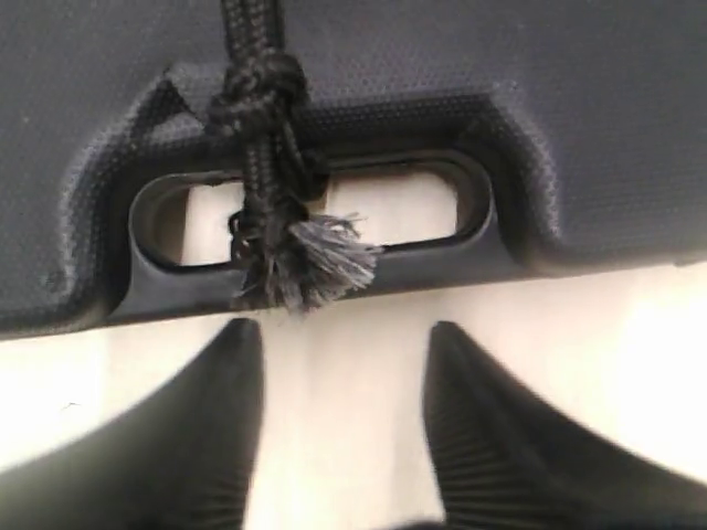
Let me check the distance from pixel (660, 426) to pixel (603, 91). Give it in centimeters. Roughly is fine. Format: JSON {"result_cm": 12}
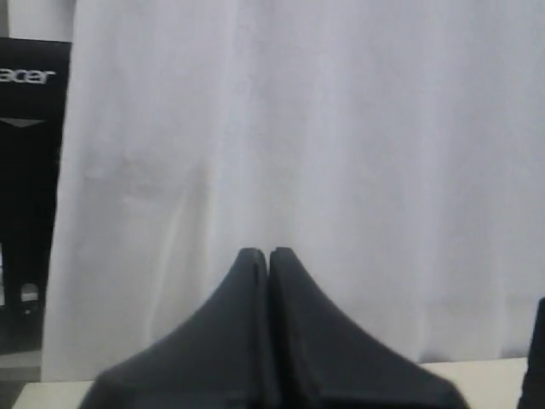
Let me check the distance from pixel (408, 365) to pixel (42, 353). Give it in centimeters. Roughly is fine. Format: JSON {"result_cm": 74}
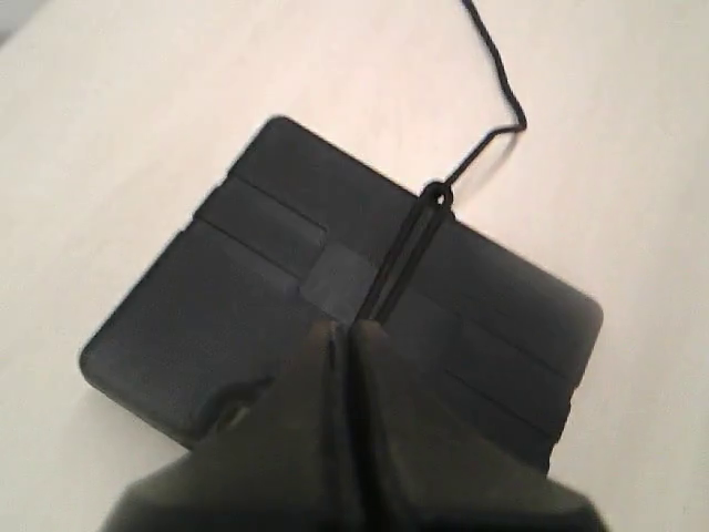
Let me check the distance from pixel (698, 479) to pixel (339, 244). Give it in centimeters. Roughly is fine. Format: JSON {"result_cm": 30}
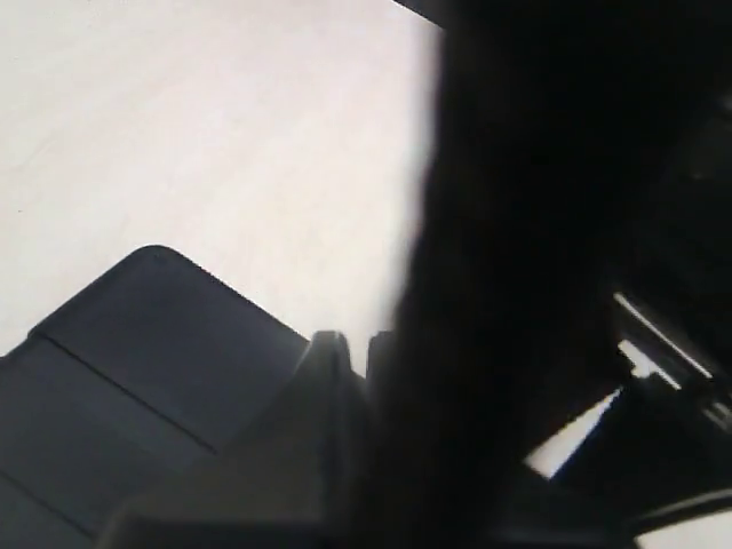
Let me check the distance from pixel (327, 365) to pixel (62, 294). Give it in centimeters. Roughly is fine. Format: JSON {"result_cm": 22}
